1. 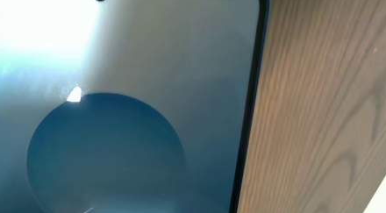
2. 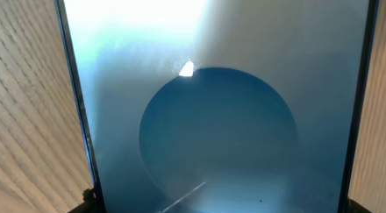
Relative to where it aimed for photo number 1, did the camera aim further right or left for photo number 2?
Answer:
Left
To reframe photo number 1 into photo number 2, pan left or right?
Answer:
Left
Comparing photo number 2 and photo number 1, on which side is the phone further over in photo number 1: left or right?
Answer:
Left
